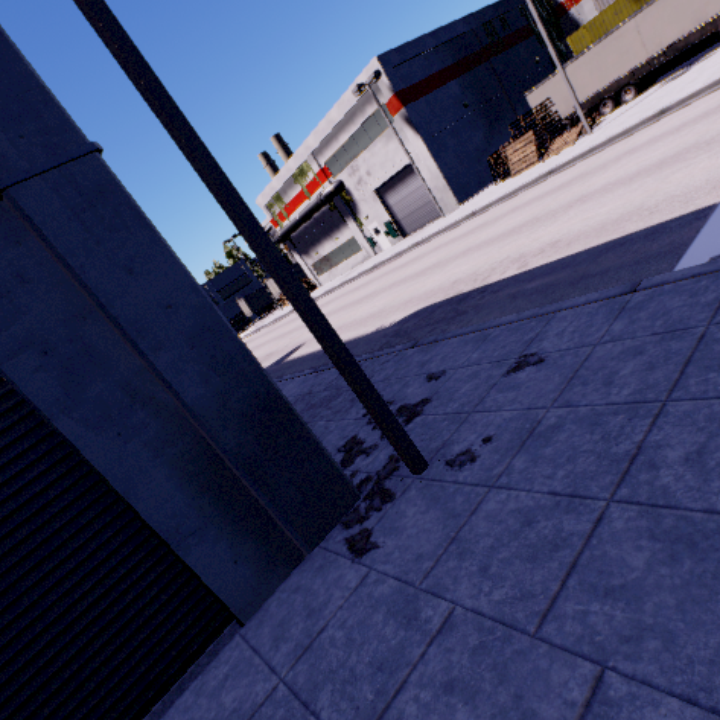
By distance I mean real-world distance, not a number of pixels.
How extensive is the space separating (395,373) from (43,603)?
22.3ft

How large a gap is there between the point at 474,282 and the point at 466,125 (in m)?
27.8

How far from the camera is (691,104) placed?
17300 millimetres

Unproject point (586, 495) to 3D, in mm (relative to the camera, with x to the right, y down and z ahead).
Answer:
(1876, 1122, 3904)

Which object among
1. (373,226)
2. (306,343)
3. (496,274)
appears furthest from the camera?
(373,226)

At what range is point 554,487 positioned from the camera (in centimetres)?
421

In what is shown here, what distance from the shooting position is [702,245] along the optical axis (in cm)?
722

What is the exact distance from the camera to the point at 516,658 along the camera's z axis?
3.04 m

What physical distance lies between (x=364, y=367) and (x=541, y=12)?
45.7 meters

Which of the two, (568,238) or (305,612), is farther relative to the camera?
(568,238)

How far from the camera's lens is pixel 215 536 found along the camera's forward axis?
5.43 meters

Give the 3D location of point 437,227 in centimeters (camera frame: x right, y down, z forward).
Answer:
(500, -835, 3133)

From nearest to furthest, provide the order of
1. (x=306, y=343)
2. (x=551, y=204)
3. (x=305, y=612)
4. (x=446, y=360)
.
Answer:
(x=305, y=612), (x=446, y=360), (x=551, y=204), (x=306, y=343)

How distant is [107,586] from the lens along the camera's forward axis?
16.8 ft

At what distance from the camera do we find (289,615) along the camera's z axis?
16.2 feet

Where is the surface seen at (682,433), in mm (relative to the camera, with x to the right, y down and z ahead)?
(2638, 601, 3865)

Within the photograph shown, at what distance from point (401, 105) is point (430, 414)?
104 ft

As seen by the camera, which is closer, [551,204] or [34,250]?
[34,250]

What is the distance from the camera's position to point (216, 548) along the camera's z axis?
5420 mm

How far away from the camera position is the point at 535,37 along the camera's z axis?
4270 cm

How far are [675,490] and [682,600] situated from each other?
0.92 m

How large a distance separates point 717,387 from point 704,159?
9.49 metres

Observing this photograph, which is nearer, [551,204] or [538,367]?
[538,367]
